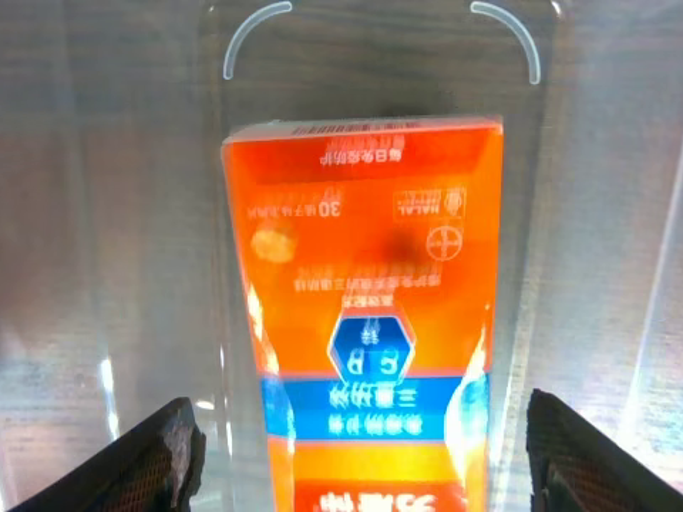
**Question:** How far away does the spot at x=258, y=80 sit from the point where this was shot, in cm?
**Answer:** The spot at x=258, y=80 sits about 15.4 centimeters away.

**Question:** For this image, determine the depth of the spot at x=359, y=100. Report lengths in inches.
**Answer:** Somewhere near 6.0 inches.

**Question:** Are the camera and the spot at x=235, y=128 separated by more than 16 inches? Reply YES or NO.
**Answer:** NO

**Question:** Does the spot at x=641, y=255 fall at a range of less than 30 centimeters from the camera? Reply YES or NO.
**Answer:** YES

